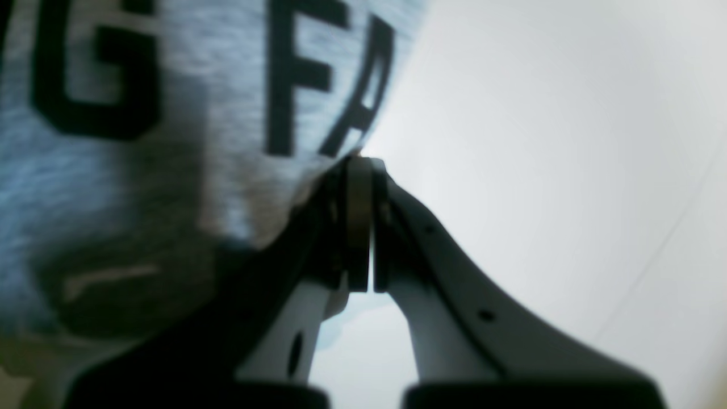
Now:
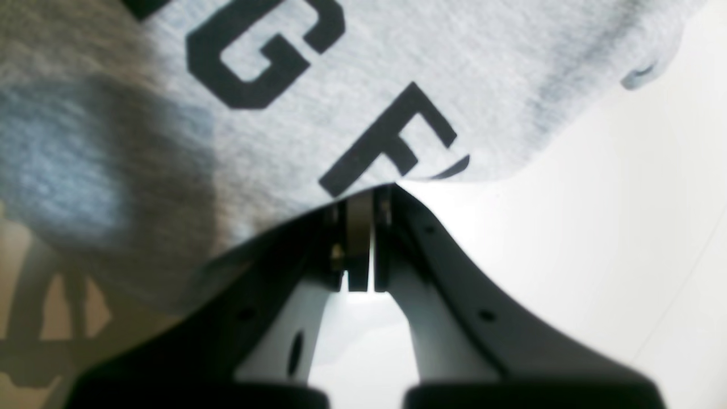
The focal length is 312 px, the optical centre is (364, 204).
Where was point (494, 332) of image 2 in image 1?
on the gripper
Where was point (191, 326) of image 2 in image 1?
on the gripper
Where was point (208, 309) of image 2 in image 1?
on the gripper
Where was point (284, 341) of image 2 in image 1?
on the gripper
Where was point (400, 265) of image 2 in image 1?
on the gripper
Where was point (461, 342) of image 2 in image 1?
on the gripper
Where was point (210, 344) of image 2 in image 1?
on the gripper
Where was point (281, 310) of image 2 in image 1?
on the gripper
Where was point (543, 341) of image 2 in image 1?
on the gripper
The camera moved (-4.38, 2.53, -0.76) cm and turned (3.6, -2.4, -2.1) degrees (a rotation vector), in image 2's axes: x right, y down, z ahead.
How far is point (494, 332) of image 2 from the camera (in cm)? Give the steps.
In image 1: it moves with the camera, so can't triangulate
Estimated depth: about 5.4 cm
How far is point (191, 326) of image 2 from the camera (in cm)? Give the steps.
In image 1: it moves with the camera, so can't triangulate
Estimated depth: about 5.4 cm
